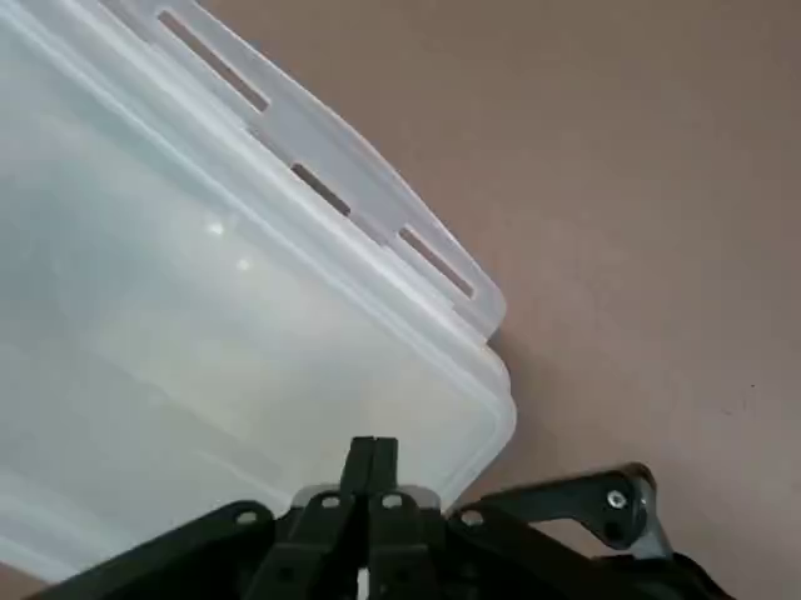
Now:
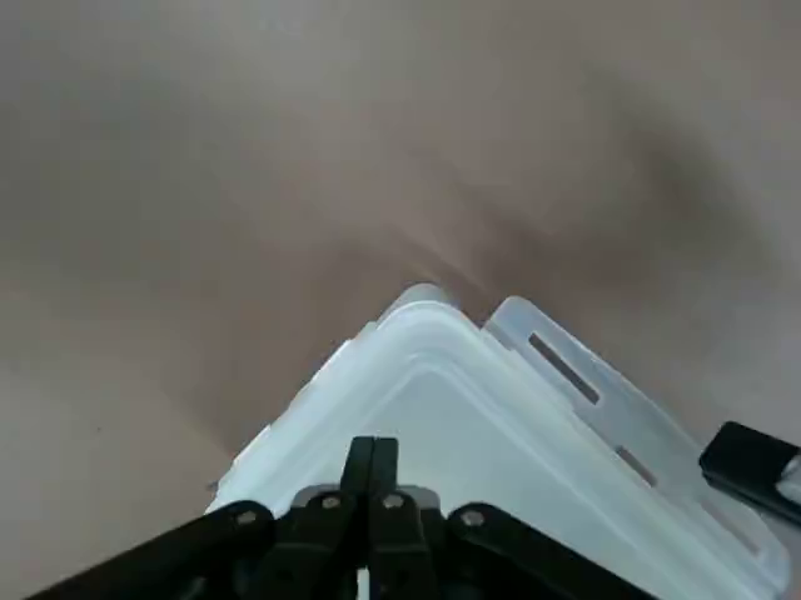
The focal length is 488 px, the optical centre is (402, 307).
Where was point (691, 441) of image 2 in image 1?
[387, 164]
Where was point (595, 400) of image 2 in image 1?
[263, 108]
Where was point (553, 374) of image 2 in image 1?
[198, 63]
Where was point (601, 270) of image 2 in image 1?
[343, 61]
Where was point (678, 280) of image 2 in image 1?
[428, 74]
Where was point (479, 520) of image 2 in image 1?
on the gripper
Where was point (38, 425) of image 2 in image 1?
out of view
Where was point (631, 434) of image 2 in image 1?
[311, 149]
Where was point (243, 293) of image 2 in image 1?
out of view
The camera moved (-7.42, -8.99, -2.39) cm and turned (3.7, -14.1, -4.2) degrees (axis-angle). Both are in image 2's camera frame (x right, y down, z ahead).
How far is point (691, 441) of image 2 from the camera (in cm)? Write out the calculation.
Same point in image 1: (387, 164)
Lens distortion: small
Corrected for the turn = (387, 164) rotated by (-3.7, 14.1, 4.2) degrees = (518, 198)
Disparity in y = 198 - 441 = -243 px
Pixels from centre = 198 - 307 = -109 px
Depth = (focal length * move down - pixels from centre * move ahead) / disparity = (488 * (-8.99) - (-109) * (-2.39)) / (-243) = (-4387.12 - 260.51) / (-243) = -4647.63 / (-243) = 19.1 cm
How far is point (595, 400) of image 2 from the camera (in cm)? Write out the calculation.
Same point in image 1: (263, 108)
Lens distortion: small
Corrected for the turn = (263, 108) rotated by (-3.7, 14.1, 4.2) degrees = (401, 145)
Disparity in y = 145 - 400 = -255 px
Pixels from centre = 145 - 307 = -162 px
Depth = (focal length * move down - pixels from centre * move ahead) / disparity = (488 * (-8.99) - (-162) * (-2.39)) / (-255) = (-4387.12 - 387.18) / (-255) = -4774.3 / (-255) = 18.7 cm
